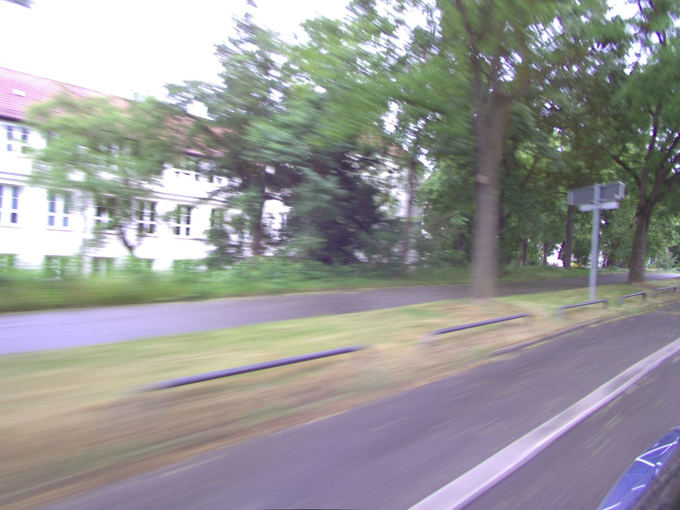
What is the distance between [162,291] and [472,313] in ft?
19.7

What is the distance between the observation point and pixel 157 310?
7.15 meters

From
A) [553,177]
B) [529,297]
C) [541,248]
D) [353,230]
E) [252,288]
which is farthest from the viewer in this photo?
[541,248]

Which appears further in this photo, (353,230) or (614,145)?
(614,145)

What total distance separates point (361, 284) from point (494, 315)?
16.8 feet

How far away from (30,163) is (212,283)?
15199mm

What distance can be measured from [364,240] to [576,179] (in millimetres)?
13757

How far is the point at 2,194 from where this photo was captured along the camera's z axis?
79.6 ft

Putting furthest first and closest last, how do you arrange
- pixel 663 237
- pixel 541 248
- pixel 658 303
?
1. pixel 541 248
2. pixel 663 237
3. pixel 658 303

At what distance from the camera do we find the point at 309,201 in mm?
11580

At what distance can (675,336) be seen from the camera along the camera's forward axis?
24.8 feet

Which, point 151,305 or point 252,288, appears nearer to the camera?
point 151,305

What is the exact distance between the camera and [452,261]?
2224 cm

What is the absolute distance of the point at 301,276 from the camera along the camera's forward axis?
1158cm

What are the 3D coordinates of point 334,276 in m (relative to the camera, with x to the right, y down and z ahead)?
(-0.19, 0.62, 12.44)

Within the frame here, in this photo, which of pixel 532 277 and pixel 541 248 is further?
pixel 541 248

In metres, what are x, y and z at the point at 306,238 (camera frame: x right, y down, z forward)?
(-0.94, -0.43, 11.70)

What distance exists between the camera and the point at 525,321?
7.38 m

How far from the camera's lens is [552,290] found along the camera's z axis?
13.5m

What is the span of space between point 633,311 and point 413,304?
5.78 meters

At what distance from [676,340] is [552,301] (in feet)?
10.4

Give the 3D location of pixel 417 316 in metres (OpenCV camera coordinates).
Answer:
(1.31, 1.00, 7.26)

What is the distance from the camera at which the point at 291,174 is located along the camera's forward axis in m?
15.2
